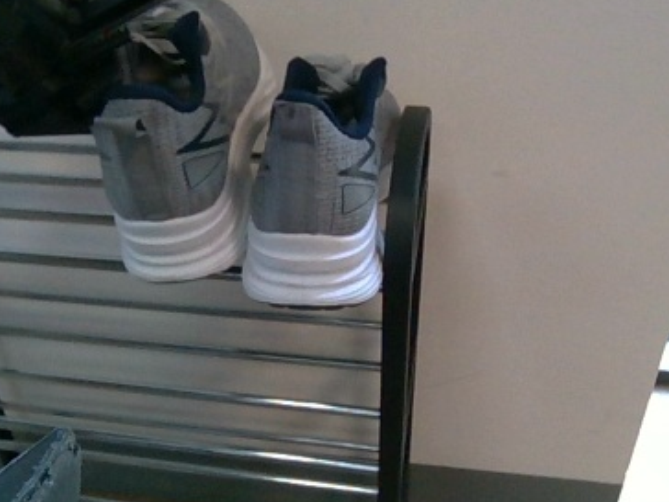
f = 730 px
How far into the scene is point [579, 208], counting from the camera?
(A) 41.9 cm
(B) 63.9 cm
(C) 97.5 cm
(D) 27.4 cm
B
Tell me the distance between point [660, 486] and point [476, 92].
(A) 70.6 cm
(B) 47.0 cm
A
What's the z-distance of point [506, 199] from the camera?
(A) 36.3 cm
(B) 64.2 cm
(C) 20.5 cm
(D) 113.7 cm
B
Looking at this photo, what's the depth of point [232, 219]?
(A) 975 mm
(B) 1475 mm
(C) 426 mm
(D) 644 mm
C
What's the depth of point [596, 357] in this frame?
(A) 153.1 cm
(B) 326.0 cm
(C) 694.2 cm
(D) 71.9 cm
D
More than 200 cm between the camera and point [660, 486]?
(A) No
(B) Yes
A
